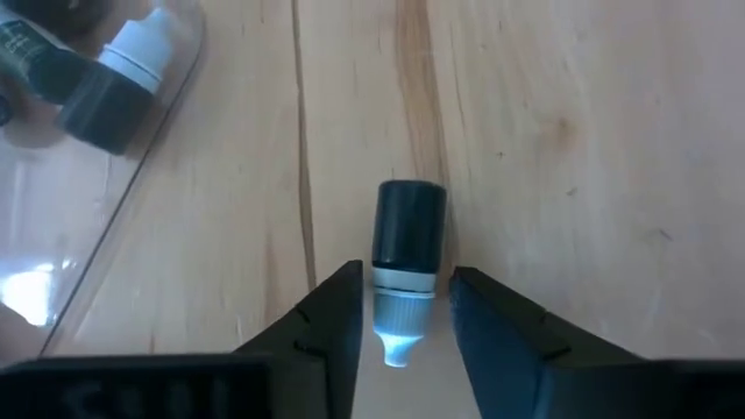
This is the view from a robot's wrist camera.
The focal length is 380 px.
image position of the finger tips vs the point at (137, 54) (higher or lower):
lower
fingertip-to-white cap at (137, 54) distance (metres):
0.106
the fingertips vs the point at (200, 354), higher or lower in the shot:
higher
